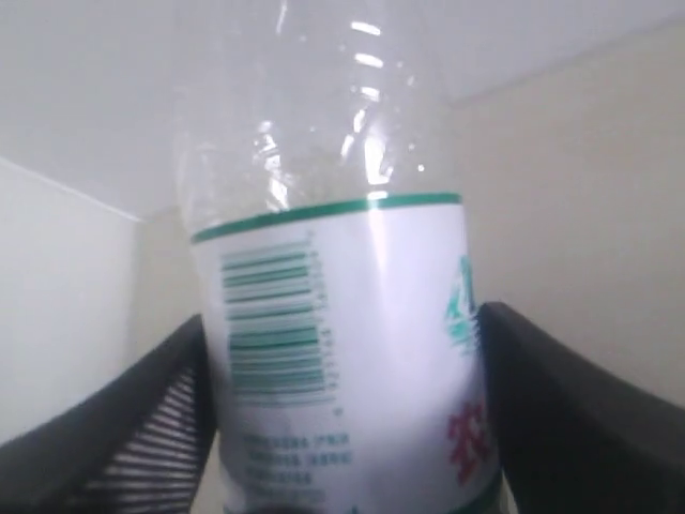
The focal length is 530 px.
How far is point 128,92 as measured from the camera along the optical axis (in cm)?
43.3

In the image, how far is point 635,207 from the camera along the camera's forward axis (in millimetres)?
404

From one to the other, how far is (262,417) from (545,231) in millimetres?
381

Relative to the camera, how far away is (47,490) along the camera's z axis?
65 mm

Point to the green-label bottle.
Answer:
(321, 214)

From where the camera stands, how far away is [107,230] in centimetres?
65.2

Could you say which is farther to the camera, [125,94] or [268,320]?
[125,94]

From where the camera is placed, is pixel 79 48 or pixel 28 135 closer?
pixel 79 48

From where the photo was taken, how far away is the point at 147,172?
566mm

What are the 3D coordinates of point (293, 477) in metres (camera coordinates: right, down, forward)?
(-0.008, 0.043, 0.094)

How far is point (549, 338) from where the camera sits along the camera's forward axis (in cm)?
9.9

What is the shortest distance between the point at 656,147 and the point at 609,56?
0.09 meters

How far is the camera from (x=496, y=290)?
0.43 meters

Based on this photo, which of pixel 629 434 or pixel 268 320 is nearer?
pixel 629 434

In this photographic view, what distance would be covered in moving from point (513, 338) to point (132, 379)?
0.226 feet

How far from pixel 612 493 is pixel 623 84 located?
452 mm

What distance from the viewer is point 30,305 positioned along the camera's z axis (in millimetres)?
549

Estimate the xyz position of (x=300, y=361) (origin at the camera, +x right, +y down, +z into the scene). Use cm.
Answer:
(-0.7, 2.3, 9.4)
